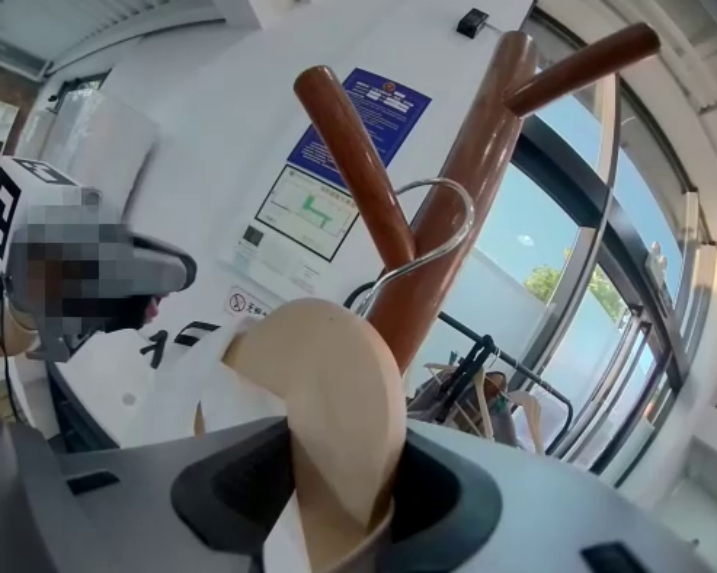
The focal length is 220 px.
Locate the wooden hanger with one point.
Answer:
[332,371]

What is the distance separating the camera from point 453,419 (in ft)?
2.029

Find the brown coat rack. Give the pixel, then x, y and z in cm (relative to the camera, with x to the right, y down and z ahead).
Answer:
[466,189], at (5.7, -5.1, 10.7)

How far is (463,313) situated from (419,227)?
3.394 feet

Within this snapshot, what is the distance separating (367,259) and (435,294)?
0.562m

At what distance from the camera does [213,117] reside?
65.9 cm

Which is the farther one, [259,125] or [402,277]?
[259,125]

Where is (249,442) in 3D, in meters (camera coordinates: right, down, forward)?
(-0.038, 0.055, 0.061)

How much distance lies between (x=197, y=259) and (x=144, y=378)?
0.548 meters

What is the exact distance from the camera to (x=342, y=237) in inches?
25.88

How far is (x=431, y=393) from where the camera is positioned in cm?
79.4

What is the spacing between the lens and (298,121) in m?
0.642

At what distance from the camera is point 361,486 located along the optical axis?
0.200 ft

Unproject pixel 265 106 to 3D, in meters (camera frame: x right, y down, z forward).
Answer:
(-0.327, -0.672, 0.651)

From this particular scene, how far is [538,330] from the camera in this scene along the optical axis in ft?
3.276

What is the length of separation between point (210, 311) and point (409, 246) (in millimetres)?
857

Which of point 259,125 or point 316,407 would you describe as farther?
point 259,125

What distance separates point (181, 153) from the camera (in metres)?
0.671
